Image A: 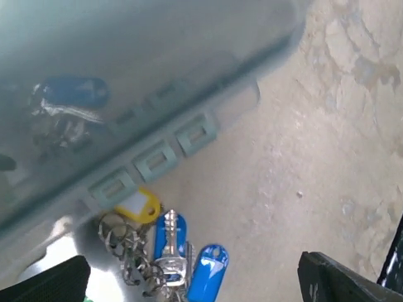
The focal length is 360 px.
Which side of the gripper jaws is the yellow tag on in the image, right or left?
left

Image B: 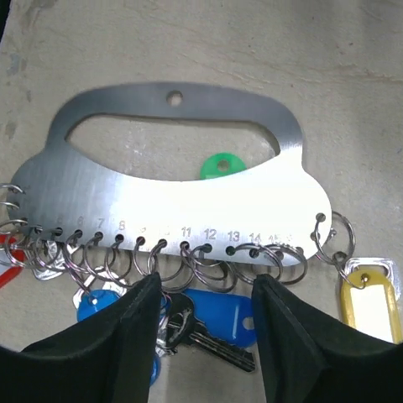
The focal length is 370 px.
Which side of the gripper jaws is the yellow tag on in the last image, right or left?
right

